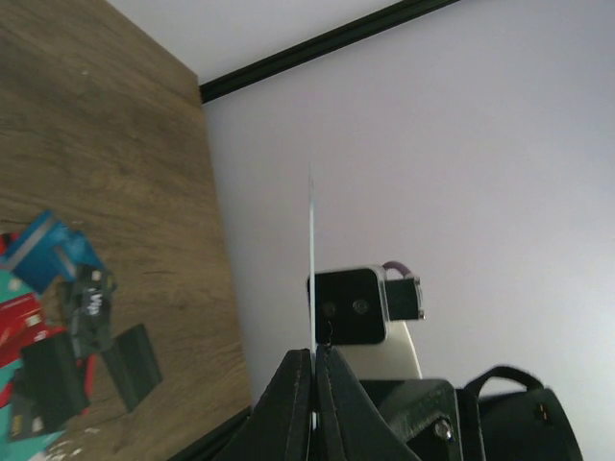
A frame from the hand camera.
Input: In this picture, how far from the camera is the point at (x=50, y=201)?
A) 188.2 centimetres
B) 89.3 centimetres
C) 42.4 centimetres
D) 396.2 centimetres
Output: C
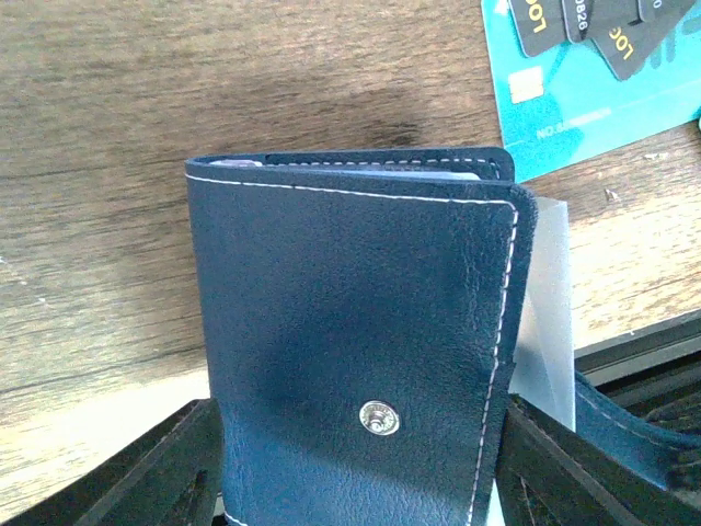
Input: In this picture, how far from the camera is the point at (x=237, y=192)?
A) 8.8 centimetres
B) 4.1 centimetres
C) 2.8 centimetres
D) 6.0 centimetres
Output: A
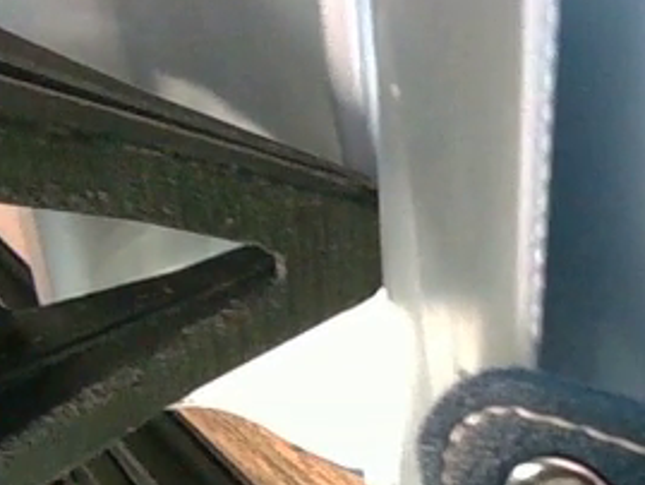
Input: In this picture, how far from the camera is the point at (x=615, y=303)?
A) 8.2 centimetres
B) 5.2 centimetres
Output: A
